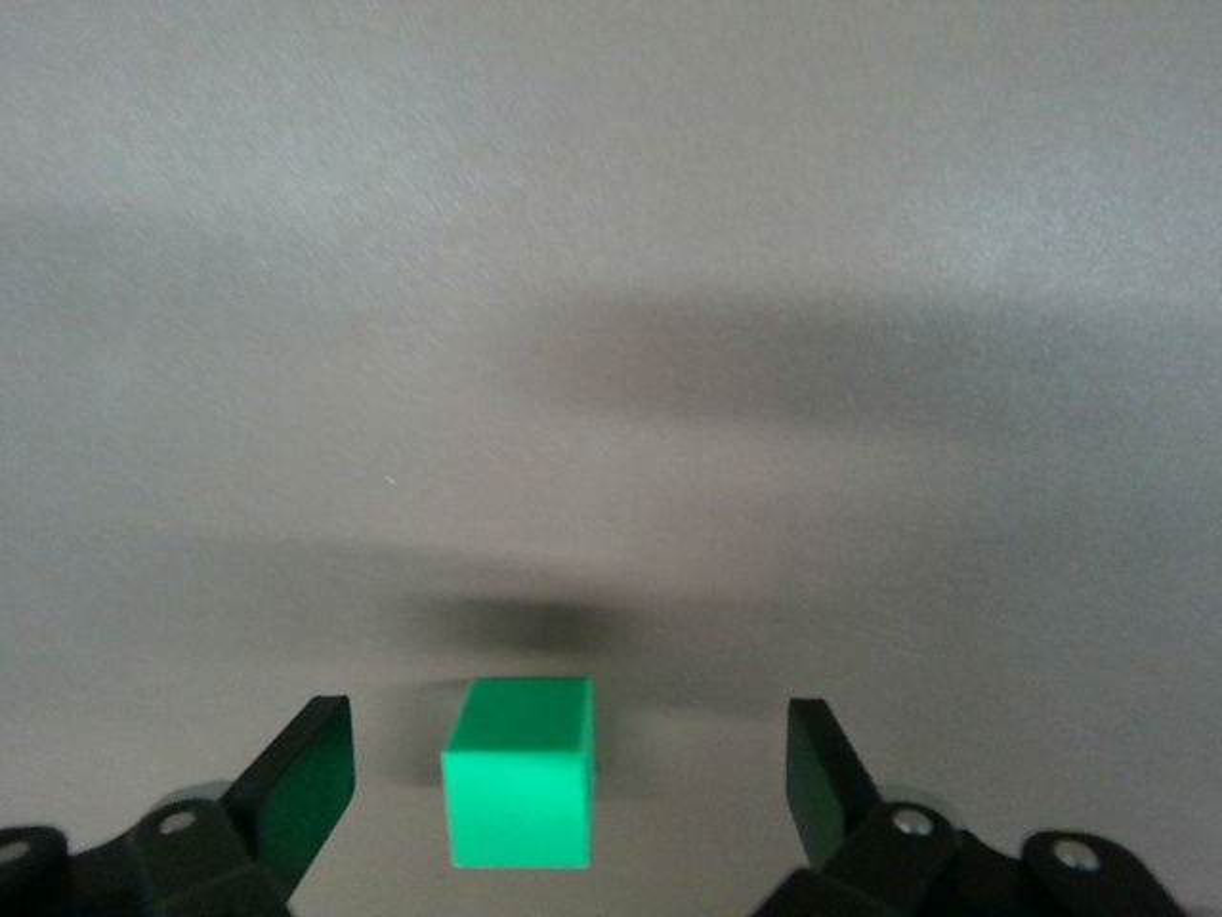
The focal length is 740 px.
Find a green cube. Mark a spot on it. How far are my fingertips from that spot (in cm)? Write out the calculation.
Where the fingertips would meet: at (570, 746), depth ~ 16.4 cm
Green cube: at (518, 776), depth ~ 17.8 cm
Ahead = object depth - fingertip depth = 17.8 - 16.4 = 1.4 cm
Right of the fingertips ~ -1.3 cm
Down from the fingertips ~ 1.3 cm
Straight-line distance = sqrt(ahead**2 + right**2 + down**2) = sqrt(1.4**2 + (-1.3)**2 + 1.3**2) = 2.3 cm
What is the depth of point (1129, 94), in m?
0.173
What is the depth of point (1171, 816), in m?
0.222
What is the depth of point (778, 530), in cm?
20.2
